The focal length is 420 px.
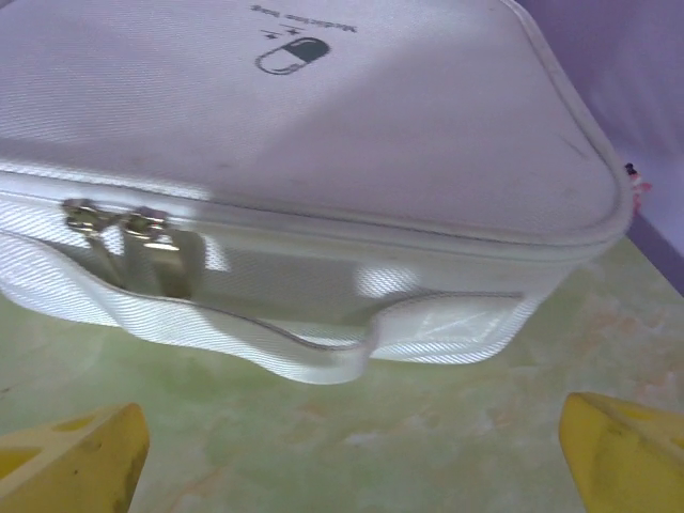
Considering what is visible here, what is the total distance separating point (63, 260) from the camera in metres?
0.13

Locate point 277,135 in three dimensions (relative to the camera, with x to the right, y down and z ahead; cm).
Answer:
(-2.2, -4.0, 13.6)

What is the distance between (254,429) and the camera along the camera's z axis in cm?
16.4

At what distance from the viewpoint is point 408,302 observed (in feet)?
0.46

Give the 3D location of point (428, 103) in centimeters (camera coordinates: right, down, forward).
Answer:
(3.3, -6.1, 16.4)

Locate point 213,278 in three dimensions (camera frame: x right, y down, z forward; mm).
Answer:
(-42, 7, 133)

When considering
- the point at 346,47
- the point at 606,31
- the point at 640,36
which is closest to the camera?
the point at 346,47

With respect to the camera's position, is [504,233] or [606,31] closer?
[504,233]

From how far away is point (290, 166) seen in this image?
125 millimetres

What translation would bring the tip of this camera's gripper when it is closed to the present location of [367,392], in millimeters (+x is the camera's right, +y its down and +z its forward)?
(8, 22, 87)

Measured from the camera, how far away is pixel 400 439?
0.554 ft

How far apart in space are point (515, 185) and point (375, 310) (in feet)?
0.20

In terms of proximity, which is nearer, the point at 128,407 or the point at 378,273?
the point at 128,407

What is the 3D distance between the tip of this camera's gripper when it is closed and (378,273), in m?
0.05

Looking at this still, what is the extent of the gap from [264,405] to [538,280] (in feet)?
0.38

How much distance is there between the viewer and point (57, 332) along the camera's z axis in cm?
17.9

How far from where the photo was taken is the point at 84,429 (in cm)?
7.7

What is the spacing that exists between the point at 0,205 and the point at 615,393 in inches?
10.02

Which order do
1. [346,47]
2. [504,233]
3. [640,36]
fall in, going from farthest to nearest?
[640,36]
[346,47]
[504,233]

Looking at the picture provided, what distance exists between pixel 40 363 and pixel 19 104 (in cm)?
10.3

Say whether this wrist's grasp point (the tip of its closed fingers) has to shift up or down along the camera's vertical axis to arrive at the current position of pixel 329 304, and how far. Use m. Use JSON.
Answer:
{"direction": "up", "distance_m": 0.020}

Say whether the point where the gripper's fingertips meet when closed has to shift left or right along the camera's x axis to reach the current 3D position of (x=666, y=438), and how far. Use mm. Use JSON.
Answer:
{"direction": "right", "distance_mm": 52}

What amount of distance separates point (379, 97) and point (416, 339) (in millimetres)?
95

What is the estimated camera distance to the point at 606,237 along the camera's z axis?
12.8 cm

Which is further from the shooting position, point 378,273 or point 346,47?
point 346,47

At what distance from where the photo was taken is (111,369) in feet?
0.56

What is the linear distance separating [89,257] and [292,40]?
0.13m
